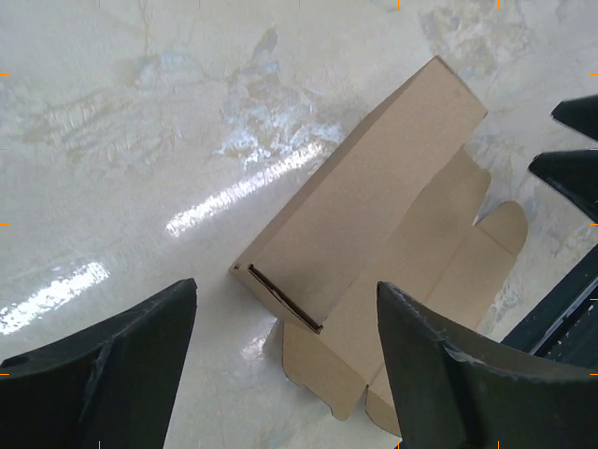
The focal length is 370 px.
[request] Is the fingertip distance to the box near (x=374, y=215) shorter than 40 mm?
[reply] No.
